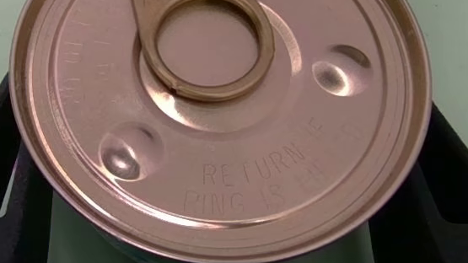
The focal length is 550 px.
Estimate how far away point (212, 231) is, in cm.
7.7
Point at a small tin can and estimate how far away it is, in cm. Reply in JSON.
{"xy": [221, 62], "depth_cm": 8.7}
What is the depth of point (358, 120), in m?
0.083
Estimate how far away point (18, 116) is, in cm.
8.6
